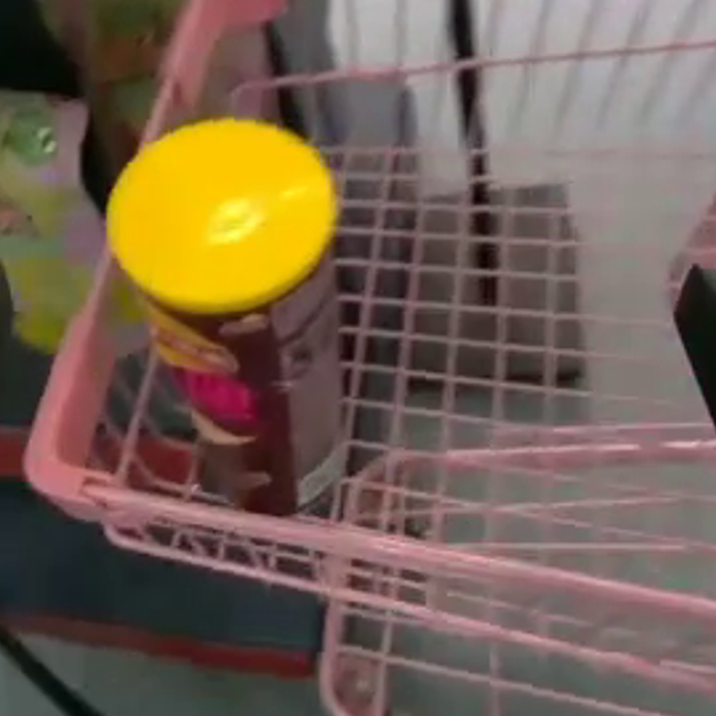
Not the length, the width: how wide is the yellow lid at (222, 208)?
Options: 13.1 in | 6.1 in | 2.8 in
2.8 in
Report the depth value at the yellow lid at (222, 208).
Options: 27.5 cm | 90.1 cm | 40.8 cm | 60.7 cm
27.5 cm
